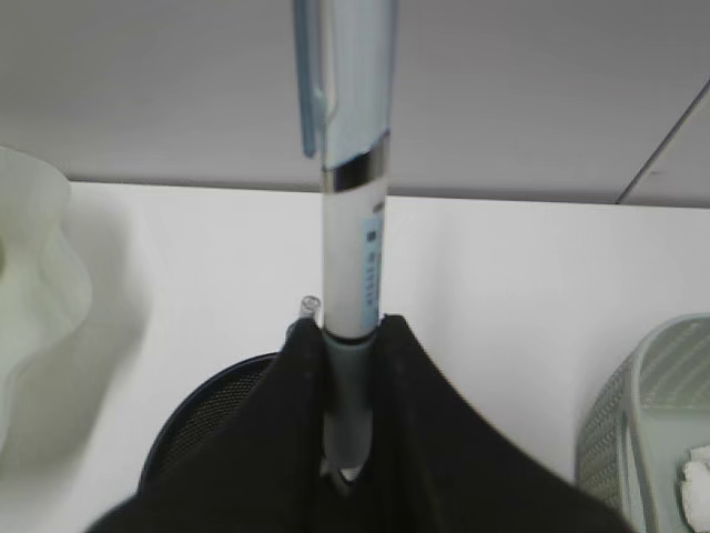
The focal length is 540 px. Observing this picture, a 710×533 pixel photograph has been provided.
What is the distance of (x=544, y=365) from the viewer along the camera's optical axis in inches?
10.83

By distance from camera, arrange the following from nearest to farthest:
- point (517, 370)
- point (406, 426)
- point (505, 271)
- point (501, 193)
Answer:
point (406, 426) < point (517, 370) < point (505, 271) < point (501, 193)

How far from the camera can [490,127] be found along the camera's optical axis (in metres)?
0.292

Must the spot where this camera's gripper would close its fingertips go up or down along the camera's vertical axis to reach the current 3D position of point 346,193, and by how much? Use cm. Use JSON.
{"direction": "up", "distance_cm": 3.4}

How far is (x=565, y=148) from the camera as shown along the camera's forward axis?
0.302 m

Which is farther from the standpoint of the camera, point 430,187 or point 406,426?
point 430,187

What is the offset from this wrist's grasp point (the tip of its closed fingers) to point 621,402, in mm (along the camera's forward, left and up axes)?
(79, -98, -32)

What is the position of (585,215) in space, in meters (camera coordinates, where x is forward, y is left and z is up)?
(0.324, -0.135, 0.018)

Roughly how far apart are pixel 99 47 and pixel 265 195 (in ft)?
0.370

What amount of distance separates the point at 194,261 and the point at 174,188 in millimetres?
55

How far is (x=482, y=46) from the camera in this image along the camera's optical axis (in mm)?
248

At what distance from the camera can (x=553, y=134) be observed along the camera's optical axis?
0.963 ft

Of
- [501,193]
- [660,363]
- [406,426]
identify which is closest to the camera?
[406,426]

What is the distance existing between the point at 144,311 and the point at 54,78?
0.127m

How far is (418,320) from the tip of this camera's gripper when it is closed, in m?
0.168

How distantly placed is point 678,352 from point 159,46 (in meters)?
0.266

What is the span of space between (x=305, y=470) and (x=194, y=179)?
0.290 meters

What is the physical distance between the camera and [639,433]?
18.4 centimetres

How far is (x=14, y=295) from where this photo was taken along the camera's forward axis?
0.954ft

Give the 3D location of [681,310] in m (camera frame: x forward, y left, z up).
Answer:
(0.294, -0.174, -0.035)

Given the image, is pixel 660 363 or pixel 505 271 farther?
pixel 505 271

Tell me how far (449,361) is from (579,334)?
7.1cm

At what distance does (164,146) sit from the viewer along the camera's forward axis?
316 mm

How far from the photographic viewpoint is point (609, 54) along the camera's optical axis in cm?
24.9

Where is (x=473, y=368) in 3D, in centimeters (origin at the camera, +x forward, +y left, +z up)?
(27.3, -5.8, -6.1)

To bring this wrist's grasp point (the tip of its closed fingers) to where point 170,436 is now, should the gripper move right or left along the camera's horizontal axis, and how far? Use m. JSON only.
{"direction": "left", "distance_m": 0.056}

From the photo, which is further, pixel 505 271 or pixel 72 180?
pixel 72 180
